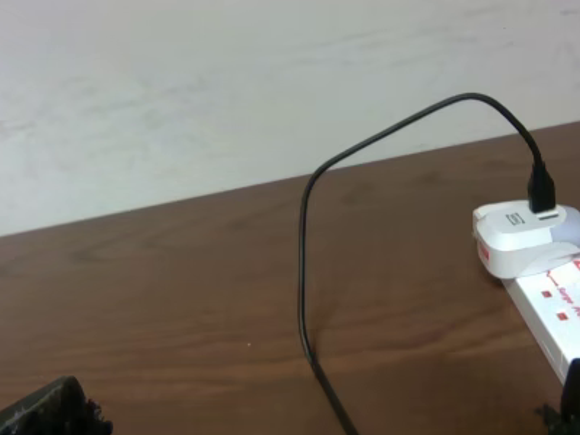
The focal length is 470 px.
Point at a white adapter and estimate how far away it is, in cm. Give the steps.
Position in the image: (529, 241)
Edge pixels: (524, 200), (538, 271)
Size in the image = √((538 − 524)² + (271 − 200)²) = 72 px
Real size ≈ 5.2 cm
Depth = focal length × real size / size in the image = 470 × 5.2 / 72 = 33.9 cm
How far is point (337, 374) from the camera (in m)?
0.32
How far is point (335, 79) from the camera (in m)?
0.56
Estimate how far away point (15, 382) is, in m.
0.39
